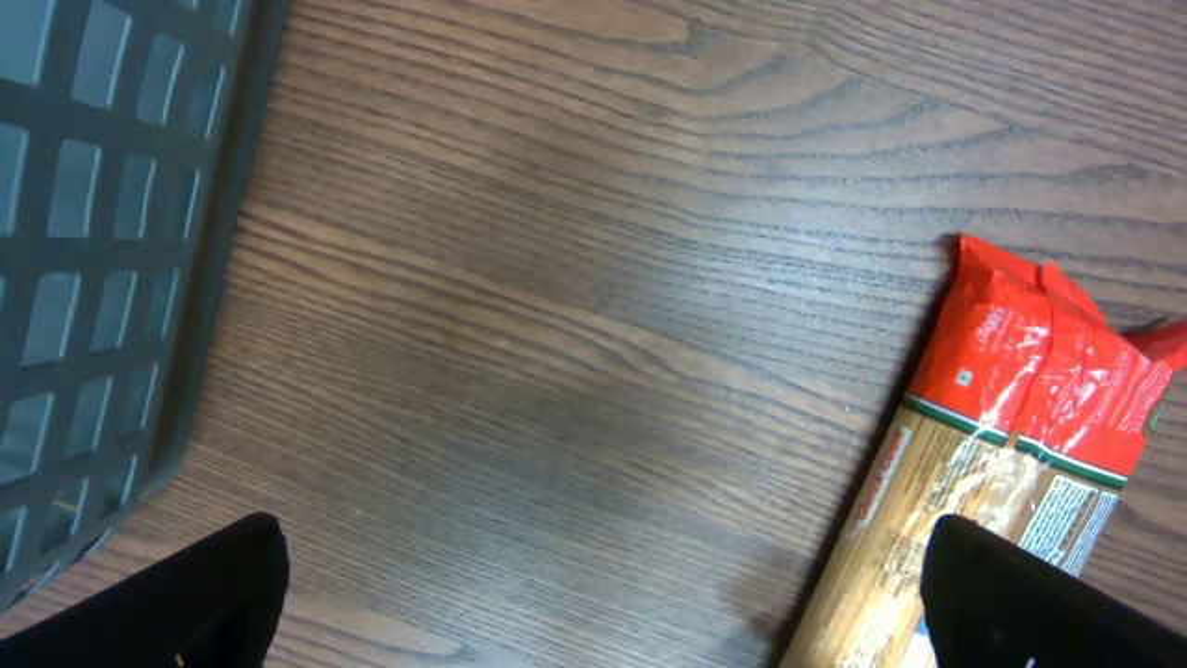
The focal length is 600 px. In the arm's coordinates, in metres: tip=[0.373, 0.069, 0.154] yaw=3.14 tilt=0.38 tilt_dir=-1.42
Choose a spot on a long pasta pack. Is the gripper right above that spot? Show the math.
Long pasta pack: pixel (1032, 401)
Spot straight below the gripper: (618, 387)
Error right in the image ≈ 0.148 m
Error up in the image ≈ 0.002 m
Image right, in the arm's axes = (cos(yaw), sin(yaw)) = (cos(3.14), sin(3.14)) = (-1.000, 0.002)
Image up, in the arm's axes = (-sin(yaw), cos(yaw)) = (-0.002, -1.000)
Move = error right × image right + error up × image up = 0.148 × (-1.000, 0.002) + 0.002 × (-0.002, -1.000) = (-0.148, -0.002) m
Goal = tip + move = (0.373, 0.069) + (-0.148, -0.002) = (0.225, 0.067) m
Length of the move = √((-0.148)² + (-0.002)²) = 0.148 m
Lined up (within 0.02 m)? 0.148 ≥ 0.02, so no
